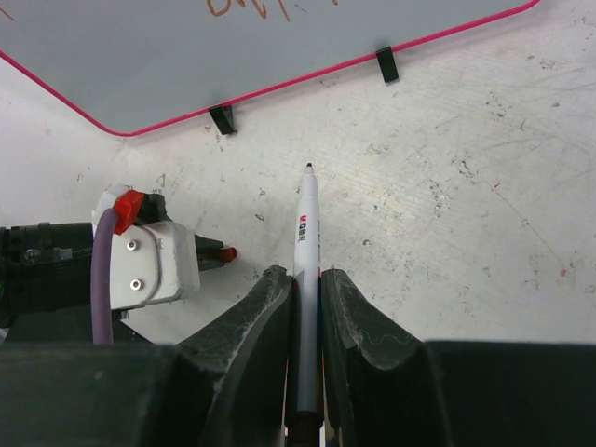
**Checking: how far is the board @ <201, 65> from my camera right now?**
0.342m

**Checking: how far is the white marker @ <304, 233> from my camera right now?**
0.158m

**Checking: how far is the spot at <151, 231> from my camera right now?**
0.210m

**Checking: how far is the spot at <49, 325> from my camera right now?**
0.443m

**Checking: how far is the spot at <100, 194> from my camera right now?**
0.451m

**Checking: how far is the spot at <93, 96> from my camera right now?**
0.370m

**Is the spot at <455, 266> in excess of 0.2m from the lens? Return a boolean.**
true

